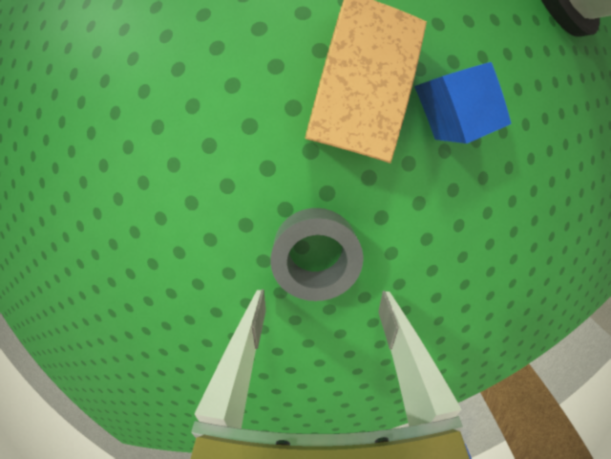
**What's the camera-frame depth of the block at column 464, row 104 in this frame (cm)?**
~9.7 cm

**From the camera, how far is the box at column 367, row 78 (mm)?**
~98 mm

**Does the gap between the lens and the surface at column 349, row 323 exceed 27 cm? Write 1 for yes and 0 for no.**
0

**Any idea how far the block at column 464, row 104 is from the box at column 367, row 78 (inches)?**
~1.8 in

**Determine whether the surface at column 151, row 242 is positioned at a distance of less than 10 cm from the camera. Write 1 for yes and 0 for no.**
0

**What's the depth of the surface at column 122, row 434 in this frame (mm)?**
~279 mm

